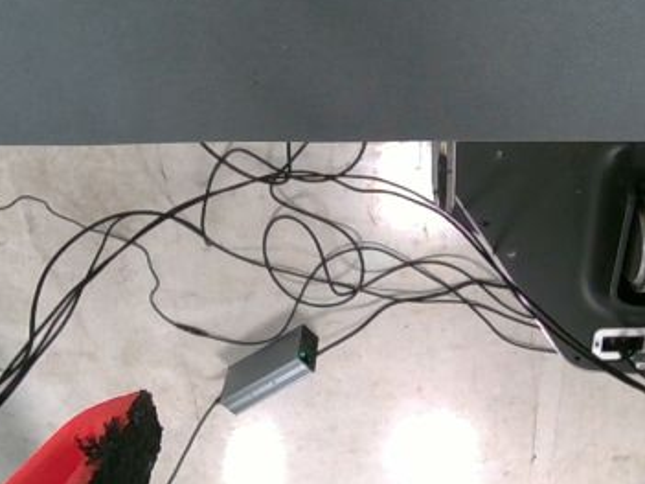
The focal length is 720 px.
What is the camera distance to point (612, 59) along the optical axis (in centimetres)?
20.1

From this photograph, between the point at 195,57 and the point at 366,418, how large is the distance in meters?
1.45

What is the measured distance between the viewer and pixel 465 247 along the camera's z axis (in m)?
1.30

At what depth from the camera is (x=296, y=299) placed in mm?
1401

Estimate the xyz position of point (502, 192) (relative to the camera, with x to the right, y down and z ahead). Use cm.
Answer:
(22.7, -6.2, 88.6)

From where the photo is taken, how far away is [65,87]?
0.726 ft

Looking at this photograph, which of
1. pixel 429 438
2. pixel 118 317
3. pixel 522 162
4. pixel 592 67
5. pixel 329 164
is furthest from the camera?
pixel 429 438

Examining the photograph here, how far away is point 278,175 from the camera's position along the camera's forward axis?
1234 millimetres

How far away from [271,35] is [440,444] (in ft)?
5.03

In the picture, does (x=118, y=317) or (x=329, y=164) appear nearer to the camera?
(x=329, y=164)

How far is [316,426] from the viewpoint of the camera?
5.286ft

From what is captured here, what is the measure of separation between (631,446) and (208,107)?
5.346 feet

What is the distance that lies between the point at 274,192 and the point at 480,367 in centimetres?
57.5

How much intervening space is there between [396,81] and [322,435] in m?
1.50

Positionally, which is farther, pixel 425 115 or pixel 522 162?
pixel 522 162

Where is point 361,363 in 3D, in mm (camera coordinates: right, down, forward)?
(82, 254, 1491)

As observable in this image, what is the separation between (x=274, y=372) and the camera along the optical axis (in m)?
1.38

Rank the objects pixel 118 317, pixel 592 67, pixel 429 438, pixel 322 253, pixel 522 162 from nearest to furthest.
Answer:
1. pixel 592 67
2. pixel 522 162
3. pixel 322 253
4. pixel 118 317
5. pixel 429 438

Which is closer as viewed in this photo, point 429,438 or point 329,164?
point 329,164

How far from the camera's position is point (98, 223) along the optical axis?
134.2 centimetres

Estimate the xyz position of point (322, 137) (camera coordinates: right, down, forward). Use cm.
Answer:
(0.0, -3.2, 22.3)

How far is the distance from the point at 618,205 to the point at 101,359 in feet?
3.64

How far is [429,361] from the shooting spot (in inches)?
57.96
